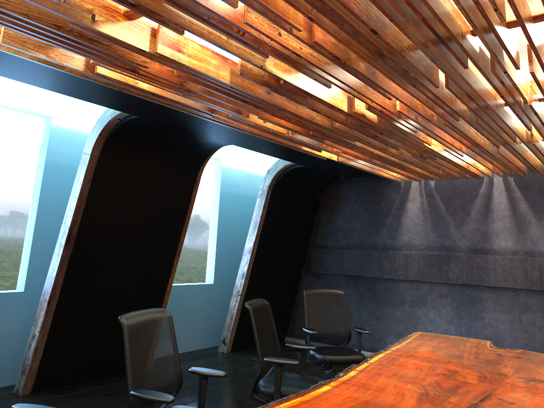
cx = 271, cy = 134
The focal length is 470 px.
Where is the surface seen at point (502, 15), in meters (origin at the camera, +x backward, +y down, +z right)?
(-2.41, -0.61, 1.19)

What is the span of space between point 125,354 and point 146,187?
122 inches

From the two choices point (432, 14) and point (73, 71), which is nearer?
point (432, 14)

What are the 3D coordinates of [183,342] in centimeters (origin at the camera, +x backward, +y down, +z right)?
(-756, 338, -144)

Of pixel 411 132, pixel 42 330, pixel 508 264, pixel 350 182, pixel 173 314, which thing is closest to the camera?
pixel 411 132

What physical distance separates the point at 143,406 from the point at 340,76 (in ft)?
8.24

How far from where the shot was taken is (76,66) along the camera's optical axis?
341cm

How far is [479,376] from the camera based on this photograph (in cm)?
356

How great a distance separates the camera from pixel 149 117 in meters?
5.09

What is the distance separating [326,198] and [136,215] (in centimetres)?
419

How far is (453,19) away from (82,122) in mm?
5426

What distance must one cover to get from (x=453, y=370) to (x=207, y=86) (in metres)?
3.00

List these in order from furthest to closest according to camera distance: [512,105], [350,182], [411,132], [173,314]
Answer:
[350,182]
[173,314]
[411,132]
[512,105]

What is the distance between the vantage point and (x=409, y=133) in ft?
15.7

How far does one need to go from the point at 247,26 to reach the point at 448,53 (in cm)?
132

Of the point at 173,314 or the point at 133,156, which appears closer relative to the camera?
the point at 133,156

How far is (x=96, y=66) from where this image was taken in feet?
11.4

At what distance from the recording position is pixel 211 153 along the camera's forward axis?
6.48 meters

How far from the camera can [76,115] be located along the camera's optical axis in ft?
21.4

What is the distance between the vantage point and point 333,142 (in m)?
5.34

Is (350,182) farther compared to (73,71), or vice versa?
(350,182)

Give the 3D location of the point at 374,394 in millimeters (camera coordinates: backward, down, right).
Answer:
(-2988, 1670, 659)

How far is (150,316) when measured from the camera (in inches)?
132
